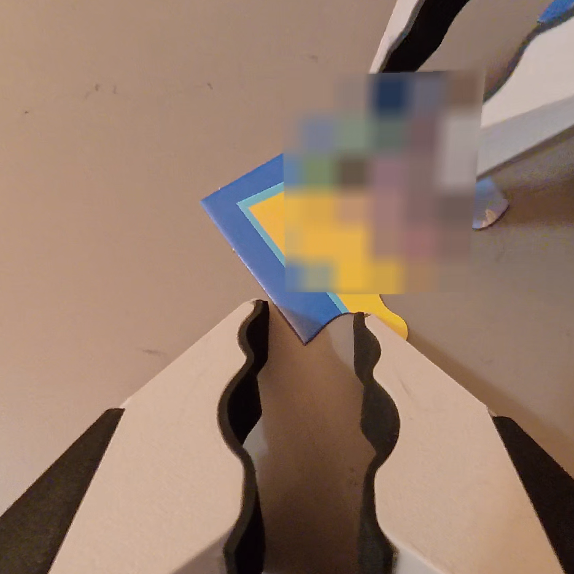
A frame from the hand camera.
which farther pixel (204,139) vs pixel (519,143): pixel (204,139)
camera depth of pixel (69,407): 0.141 metres
foreground pick, pixel (243,169) vs pixel (520,143): pixel (520,143)
